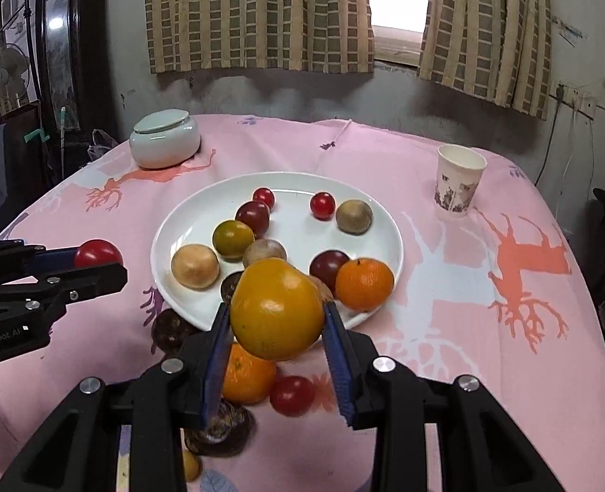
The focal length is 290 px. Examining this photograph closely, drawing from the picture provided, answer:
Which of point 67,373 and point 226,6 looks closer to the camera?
point 67,373

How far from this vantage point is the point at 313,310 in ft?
0.34

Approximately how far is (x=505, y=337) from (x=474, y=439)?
0.24 metres

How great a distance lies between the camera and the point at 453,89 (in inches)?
31.10

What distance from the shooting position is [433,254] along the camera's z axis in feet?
1.01

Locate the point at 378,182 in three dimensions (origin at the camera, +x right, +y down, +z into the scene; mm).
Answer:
(114, -93, 416)

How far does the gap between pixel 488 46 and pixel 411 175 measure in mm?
585

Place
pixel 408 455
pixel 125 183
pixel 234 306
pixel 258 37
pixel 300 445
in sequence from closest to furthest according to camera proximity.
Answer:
pixel 408 455
pixel 234 306
pixel 300 445
pixel 125 183
pixel 258 37

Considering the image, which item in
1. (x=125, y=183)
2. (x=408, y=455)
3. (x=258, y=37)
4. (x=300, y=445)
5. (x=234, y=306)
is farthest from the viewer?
(x=258, y=37)

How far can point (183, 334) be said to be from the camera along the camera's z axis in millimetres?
209

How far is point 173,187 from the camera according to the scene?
404mm

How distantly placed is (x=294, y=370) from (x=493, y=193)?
0.42 metres

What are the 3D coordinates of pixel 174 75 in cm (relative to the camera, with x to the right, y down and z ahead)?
(-55.8, -76.4, 103.7)

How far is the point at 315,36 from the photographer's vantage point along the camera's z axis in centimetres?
75.5

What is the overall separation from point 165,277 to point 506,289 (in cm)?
35.1

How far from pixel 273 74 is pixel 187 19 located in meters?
0.41

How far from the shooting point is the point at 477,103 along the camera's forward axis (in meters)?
0.79

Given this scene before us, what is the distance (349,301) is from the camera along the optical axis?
0.21m

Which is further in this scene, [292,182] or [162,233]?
[292,182]

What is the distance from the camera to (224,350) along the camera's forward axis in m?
0.09

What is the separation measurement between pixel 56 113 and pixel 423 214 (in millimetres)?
1839

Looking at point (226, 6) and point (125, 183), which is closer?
point (125, 183)

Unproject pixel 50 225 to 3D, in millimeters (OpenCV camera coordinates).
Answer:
(-395, -29, 326)
